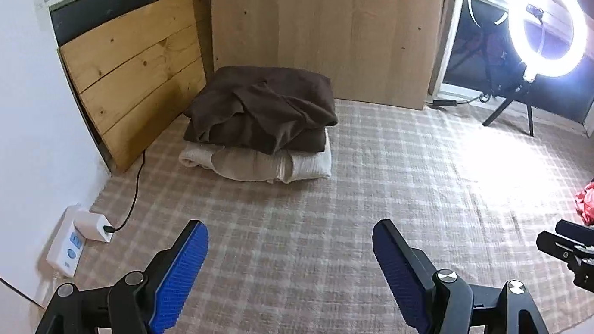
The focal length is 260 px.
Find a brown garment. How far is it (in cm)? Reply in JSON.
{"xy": [267, 110], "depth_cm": 43.5}
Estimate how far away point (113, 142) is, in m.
0.422
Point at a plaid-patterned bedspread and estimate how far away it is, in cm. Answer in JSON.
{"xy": [290, 288], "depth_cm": 31.0}
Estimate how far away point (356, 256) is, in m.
0.344
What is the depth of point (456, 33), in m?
0.599
